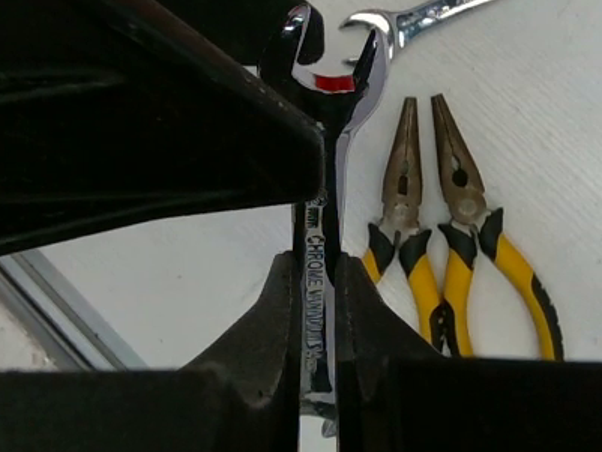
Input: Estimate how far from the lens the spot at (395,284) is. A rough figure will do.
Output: about 32 cm
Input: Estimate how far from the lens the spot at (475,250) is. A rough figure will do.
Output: about 30 cm
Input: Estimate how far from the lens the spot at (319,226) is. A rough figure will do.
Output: about 13 cm
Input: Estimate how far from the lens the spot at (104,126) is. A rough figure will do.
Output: about 9 cm
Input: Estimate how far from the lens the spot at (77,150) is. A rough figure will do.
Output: about 9 cm
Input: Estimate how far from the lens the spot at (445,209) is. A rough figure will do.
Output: about 31 cm
